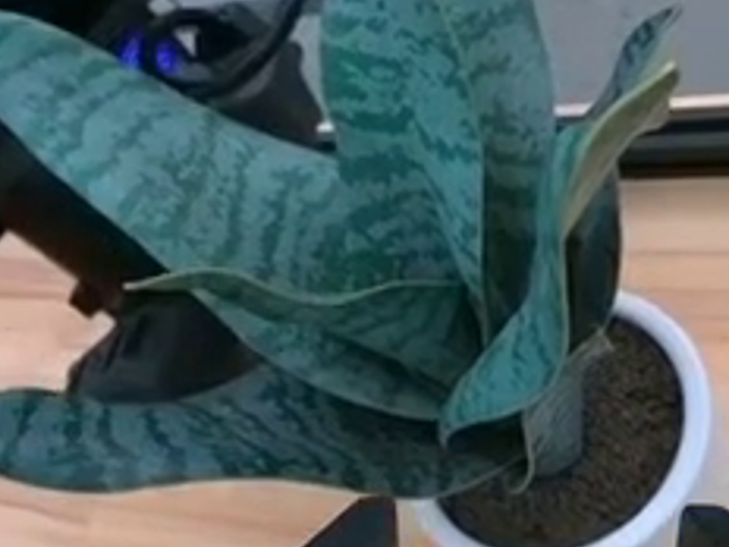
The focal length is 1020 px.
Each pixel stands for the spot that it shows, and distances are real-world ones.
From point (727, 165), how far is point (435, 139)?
222mm

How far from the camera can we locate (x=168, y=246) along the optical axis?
23.3 centimetres

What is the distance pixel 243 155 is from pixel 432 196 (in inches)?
1.88

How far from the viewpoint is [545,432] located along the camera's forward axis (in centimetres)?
24.1

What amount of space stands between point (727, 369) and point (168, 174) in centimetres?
21.6

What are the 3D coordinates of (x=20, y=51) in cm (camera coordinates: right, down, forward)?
(-7.4, -4.8, 23.3)

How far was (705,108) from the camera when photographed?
40.7 cm

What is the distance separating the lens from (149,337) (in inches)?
12.25

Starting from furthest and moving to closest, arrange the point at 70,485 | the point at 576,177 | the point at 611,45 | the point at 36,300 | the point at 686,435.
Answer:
the point at 611,45 → the point at 36,300 → the point at 686,435 → the point at 70,485 → the point at 576,177

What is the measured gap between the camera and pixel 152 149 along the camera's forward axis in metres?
0.240

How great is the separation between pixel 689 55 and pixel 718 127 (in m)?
1.230

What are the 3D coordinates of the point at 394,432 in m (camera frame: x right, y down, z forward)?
(0.008, 0.040, 0.253)

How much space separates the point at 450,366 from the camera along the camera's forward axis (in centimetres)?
24.4

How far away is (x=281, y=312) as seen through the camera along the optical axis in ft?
0.749

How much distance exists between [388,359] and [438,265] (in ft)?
0.087

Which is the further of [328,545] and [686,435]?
[686,435]

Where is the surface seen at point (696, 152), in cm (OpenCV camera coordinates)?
(13.1, -4.7, 40.0)

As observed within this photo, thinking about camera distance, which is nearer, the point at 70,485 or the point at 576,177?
the point at 576,177

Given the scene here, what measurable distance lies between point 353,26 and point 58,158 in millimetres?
71

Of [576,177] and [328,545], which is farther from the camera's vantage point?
[576,177]

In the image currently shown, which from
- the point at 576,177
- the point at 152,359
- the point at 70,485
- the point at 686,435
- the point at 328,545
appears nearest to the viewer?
the point at 328,545

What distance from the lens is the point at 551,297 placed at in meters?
0.156

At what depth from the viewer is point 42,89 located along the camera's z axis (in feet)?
0.764
